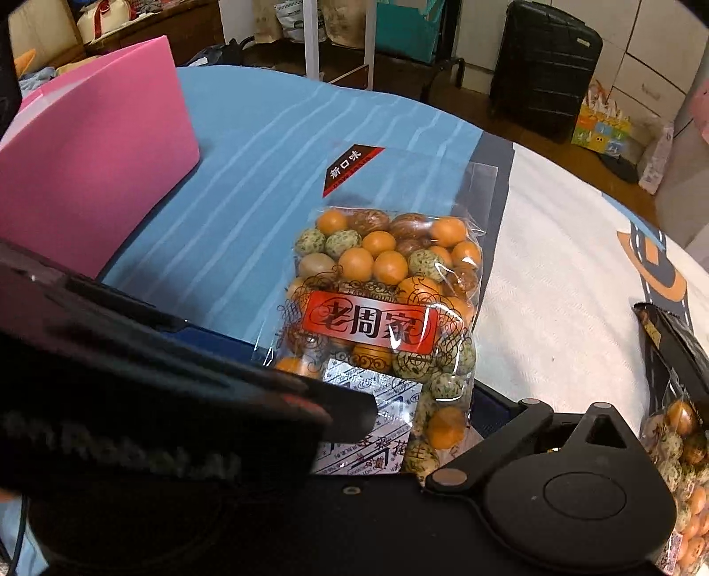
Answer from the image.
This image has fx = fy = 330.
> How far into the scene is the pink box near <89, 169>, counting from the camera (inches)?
4.9 inches.
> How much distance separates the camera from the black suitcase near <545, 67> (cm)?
79.5 centimetres.
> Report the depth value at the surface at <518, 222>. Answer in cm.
19.6 centimetres.
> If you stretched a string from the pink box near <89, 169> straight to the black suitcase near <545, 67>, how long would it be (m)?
1.339 metres.
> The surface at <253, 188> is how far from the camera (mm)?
212 millimetres.
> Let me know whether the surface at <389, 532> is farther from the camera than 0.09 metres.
No.
